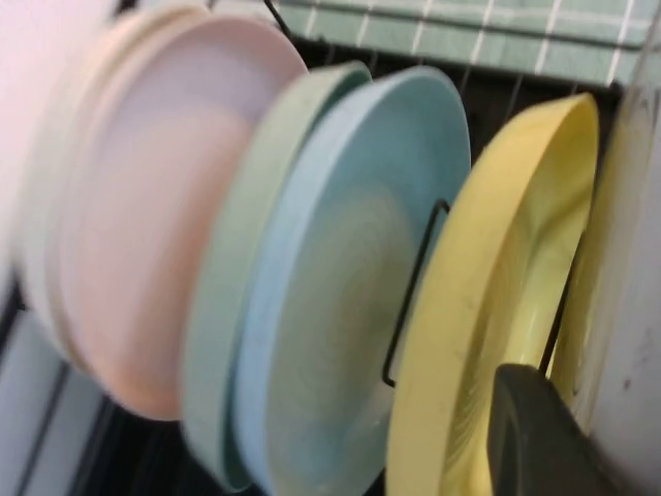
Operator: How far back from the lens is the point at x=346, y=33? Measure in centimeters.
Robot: about 42.8 cm
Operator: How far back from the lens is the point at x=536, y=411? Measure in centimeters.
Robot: about 9.4 cm
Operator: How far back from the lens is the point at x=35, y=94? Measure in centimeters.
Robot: about 28.5 cm
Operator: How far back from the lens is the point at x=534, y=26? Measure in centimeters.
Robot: about 39.0 cm
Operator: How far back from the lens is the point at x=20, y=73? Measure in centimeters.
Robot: about 27.7 cm
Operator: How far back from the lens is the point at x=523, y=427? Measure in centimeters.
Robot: about 9.0 cm
